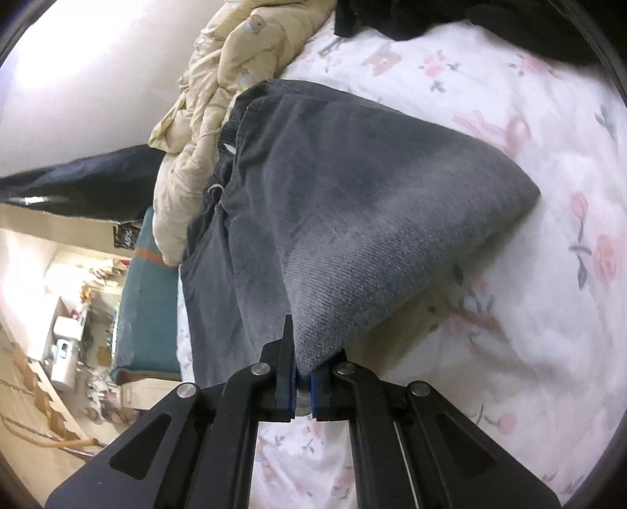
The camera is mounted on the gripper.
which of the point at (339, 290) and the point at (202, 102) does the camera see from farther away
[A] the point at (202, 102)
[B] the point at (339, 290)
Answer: [A] the point at (202, 102)
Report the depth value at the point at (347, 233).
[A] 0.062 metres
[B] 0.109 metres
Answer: [B] 0.109 metres
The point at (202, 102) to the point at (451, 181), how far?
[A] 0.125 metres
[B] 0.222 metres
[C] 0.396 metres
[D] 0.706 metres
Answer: [D] 0.706 metres
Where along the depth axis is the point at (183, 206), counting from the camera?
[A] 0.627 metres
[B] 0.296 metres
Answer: [A] 0.627 metres
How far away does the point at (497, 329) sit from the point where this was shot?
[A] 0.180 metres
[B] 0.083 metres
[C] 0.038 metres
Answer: [B] 0.083 metres
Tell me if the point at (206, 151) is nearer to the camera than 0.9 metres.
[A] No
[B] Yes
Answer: [B] Yes
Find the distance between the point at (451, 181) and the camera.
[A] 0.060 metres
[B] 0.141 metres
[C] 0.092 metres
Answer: [C] 0.092 metres
